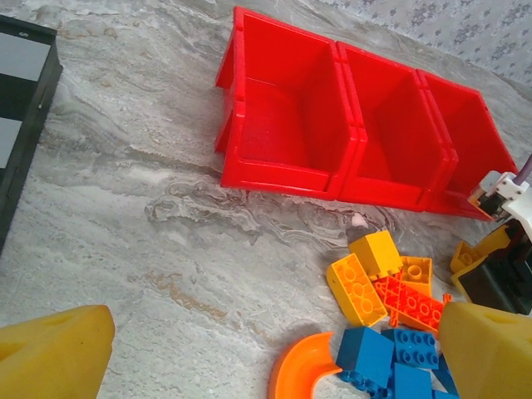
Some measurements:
Trimming one side off the image so that the black-and-white checkerboard at (21, 100) stays in, which side goes, the left or right?
right
For someone standing behind the camera and looking the same way, is the black-and-white checkerboard at (21, 100) to their left or right?
left
